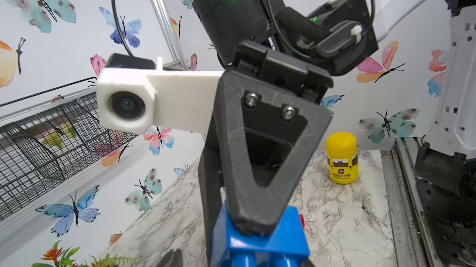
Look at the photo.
What is the true length of the yellow jar, not its size in pixels, in mm? Answer in a sentence.
The object referred to as the yellow jar is roughly 128 millimetres long.
